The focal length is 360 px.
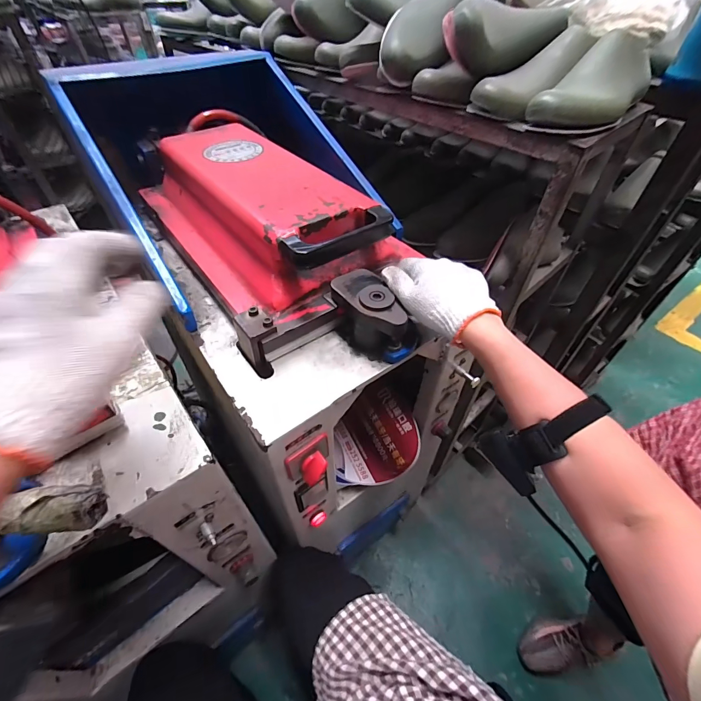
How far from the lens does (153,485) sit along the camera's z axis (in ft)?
1.179

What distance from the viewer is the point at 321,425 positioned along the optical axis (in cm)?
43.8

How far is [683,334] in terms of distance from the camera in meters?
1.889

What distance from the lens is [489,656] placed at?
3.177ft

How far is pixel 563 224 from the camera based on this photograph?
2.475 feet

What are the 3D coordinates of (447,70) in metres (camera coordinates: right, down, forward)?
(0.140, -0.402, 0.520)

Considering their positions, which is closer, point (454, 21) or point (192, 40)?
point (454, 21)

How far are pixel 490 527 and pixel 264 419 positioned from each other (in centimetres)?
102.0

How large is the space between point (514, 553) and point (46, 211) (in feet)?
4.826

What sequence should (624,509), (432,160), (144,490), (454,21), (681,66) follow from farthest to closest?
(432,160) > (681,66) > (454,21) > (144,490) > (624,509)

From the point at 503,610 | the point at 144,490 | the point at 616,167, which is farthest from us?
the point at 503,610

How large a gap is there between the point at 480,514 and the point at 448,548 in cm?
14.9

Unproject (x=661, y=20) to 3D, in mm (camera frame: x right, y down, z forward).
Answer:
(468, -496, 544)

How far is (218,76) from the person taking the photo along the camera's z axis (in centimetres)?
69.6

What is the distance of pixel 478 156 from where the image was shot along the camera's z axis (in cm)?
86.4

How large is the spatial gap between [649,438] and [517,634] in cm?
72.3

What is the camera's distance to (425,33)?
52.3cm

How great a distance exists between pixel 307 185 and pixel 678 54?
1.868 feet

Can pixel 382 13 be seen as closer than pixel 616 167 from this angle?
Yes

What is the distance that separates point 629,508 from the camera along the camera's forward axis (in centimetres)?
29.3

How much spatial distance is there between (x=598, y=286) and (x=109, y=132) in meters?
1.030

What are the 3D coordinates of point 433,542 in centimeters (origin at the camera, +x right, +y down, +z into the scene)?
(25.8, 59.7, 112.5)

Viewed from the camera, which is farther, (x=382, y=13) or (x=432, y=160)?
(x=432, y=160)
